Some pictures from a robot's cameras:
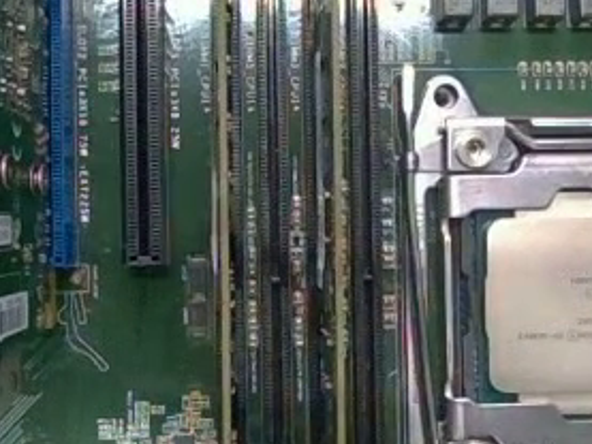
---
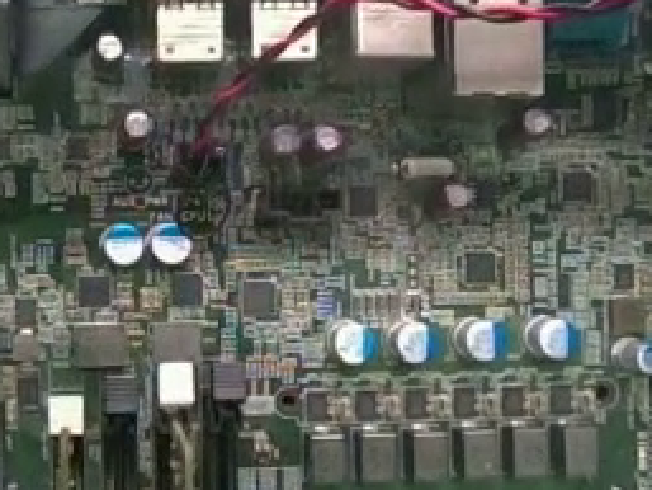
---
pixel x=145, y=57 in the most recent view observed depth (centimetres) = 20.0
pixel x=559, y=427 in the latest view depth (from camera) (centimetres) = 21.7
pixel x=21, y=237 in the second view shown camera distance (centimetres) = 19.7
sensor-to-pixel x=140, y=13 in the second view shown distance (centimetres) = 19.5
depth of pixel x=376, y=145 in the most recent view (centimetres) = 21.3
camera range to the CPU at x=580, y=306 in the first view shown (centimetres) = 18.7
